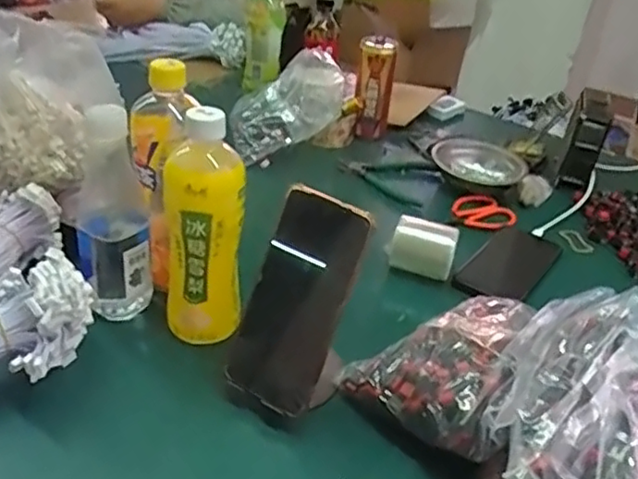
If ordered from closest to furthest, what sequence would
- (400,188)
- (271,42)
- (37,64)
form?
(37,64), (400,188), (271,42)

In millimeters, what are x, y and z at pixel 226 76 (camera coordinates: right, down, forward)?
(-166, -295, 1163)

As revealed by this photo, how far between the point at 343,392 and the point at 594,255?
0.384 meters

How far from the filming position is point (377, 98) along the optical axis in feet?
3.046

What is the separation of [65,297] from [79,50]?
1.078 feet

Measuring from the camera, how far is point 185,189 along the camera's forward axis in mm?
481

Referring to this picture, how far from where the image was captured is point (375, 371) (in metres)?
0.512

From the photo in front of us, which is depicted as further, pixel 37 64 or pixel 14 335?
pixel 37 64

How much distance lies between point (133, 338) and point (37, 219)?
0.517 feet

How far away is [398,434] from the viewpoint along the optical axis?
49.6cm

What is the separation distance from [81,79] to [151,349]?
373 millimetres

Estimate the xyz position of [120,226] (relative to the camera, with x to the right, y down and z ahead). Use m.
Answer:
(-0.178, -0.012, 0.576)

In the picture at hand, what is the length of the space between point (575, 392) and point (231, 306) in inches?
11.29

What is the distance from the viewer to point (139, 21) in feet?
4.231

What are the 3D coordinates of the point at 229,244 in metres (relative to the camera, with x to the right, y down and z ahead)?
(-0.072, 0.004, 0.519)

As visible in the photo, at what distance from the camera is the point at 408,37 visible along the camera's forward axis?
6.839 ft

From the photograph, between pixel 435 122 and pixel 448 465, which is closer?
pixel 448 465

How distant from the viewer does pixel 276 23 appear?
97.7 centimetres

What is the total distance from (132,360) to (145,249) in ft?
0.316

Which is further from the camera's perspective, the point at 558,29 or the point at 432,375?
the point at 558,29

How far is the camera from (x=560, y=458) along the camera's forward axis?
365mm

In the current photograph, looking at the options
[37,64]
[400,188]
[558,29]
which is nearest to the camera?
[37,64]

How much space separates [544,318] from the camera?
450 millimetres
